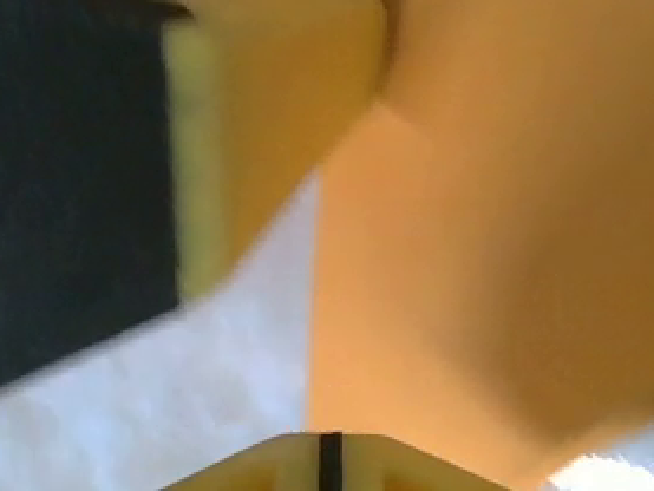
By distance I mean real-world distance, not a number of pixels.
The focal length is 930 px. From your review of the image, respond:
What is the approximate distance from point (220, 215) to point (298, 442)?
0.024 meters

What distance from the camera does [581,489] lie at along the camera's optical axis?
113 millimetres

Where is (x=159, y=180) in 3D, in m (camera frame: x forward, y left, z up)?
(0.091, 0.016, 0.006)

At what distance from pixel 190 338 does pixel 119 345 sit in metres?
0.022

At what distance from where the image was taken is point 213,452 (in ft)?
0.532

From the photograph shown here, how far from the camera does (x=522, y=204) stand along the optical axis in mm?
109

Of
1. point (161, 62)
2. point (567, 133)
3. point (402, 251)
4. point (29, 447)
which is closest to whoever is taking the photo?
point (161, 62)

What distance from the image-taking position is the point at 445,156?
115mm

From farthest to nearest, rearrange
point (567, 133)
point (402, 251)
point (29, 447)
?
point (29, 447), point (402, 251), point (567, 133)

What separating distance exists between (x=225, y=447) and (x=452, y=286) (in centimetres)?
5.9

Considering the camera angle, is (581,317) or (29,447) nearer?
(581,317)

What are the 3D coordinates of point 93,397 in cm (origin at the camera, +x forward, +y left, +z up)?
(18.6, 4.6, -2.9)

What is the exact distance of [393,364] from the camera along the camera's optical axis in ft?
0.423

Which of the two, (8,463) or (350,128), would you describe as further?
(8,463)

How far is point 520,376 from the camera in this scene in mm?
115

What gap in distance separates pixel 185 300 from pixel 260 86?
0.085ft

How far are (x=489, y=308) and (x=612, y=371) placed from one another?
1.7cm

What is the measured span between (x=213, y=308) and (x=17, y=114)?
0.251 feet

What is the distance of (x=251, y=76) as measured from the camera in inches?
3.53

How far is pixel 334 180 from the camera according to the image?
5.07 inches

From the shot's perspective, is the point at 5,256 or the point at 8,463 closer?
the point at 5,256

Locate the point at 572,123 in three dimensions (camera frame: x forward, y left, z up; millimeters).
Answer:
(102, -27, 14)

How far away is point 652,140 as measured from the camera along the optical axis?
96 mm
